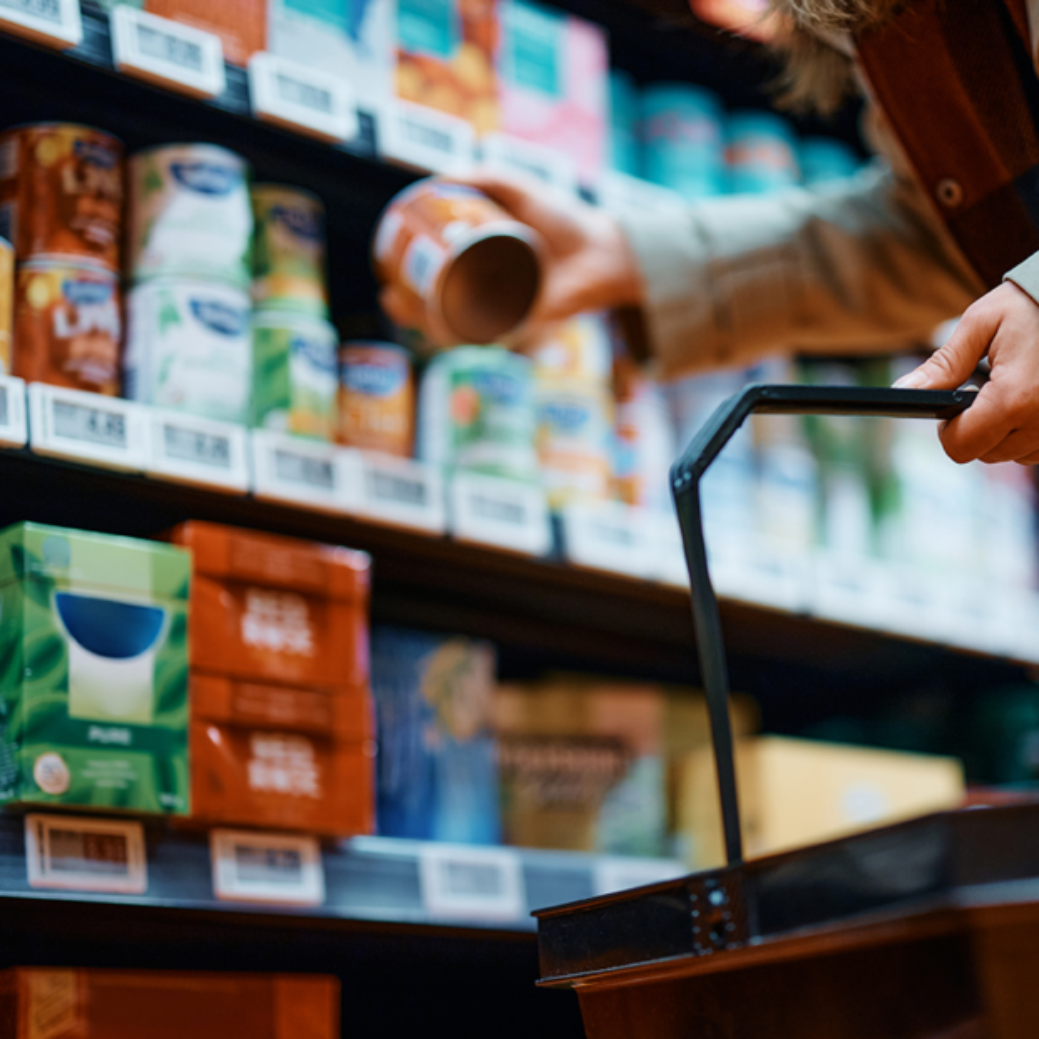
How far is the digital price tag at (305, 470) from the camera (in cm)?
151.8
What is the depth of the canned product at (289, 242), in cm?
160.4
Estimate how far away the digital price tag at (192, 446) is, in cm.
144.0
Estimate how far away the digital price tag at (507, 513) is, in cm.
167.4
